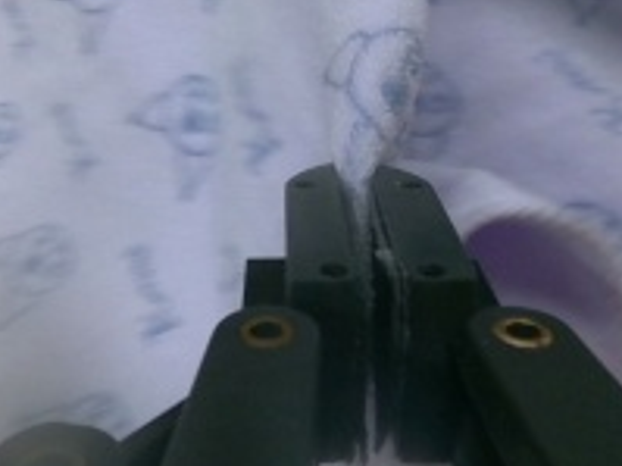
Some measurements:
Q1. Quick check: how far is pixel (242, 333) from pixel (404, 48)? In centimetres, please. Roughly is fine. Reply in plain English.
A1. I'd say 8 cm.

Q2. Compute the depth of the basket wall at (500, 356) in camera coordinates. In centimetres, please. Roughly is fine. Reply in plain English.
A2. No basket wall in view, so I can't say.

Q3. I'd like the distance from the camera to pixel (7, 276). In centimetres, please. Roughly is fine. Reply in plain English.
A3. Close to 17 cm.

Q4. The fabric at (367, 104) to pixel (595, 361), how far? In centimetres, please. Roughly is fine. Reply in plain English.
A4. Around 7 cm.

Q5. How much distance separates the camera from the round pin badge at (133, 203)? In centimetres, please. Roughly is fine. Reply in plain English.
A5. There isn't a round pin badge in this view.

